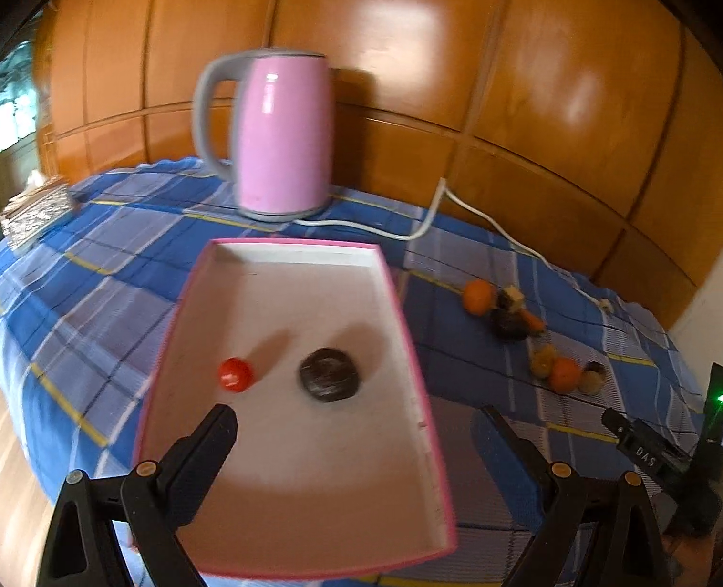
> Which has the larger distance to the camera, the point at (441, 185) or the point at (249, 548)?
the point at (441, 185)
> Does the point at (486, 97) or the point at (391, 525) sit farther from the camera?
the point at (486, 97)
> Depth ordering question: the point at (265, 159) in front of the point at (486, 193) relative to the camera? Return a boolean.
true
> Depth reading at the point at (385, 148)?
48.1 cm
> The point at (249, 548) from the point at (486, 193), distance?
57.6 cm
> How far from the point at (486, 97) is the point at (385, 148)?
20.7 cm
